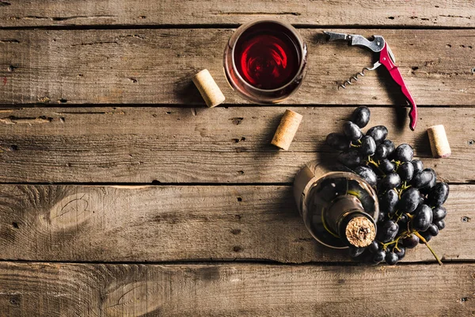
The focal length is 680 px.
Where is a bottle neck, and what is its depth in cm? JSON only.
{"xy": [350, 221], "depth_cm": 62.4}
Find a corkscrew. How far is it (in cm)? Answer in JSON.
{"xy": [381, 60], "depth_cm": 79.5}
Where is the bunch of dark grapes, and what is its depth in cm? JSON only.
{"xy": [393, 189], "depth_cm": 74.3}
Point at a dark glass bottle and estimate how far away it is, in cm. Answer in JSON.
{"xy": [336, 205], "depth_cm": 65.6}
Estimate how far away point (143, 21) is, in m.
0.801
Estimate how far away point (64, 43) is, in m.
0.804
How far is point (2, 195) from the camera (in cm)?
81.3
